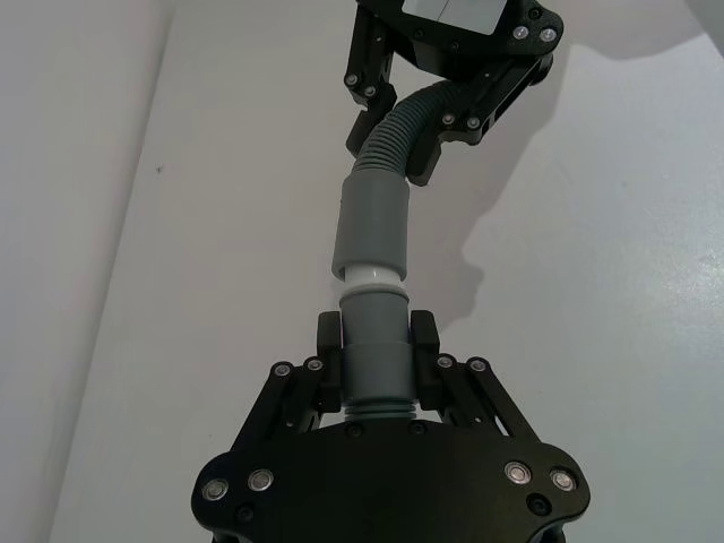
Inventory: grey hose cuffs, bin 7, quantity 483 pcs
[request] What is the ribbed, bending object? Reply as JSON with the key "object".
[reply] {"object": "corrugated hose"}
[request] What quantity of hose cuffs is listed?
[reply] 483 pcs
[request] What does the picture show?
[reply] Two black mechanical grippers hold grey tubing with smooth cuffs and a short white section between them, against a pale surface.
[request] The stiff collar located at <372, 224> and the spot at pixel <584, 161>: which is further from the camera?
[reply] The spot at pixel <584, 161>
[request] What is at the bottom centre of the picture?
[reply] It is a black robotic gripper.
